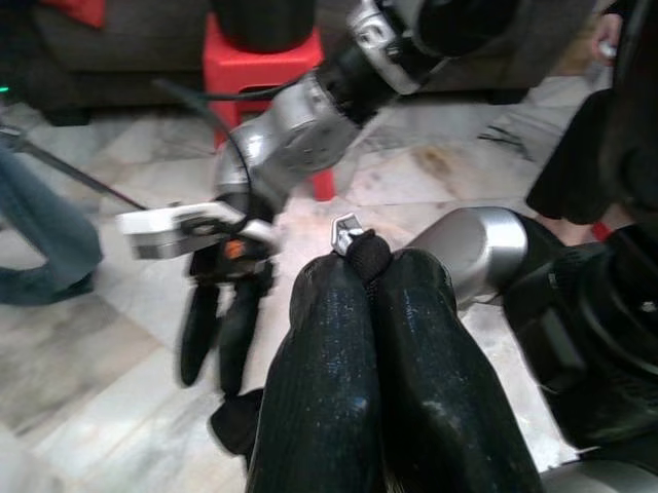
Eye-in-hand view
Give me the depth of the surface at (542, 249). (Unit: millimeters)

~321 mm

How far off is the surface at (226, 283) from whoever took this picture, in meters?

~0.304 m

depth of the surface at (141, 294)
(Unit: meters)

~1.042 m

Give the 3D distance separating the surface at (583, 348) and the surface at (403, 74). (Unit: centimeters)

~20.5 cm

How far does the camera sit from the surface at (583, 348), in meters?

~0.248 m

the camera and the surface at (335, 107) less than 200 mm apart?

nope

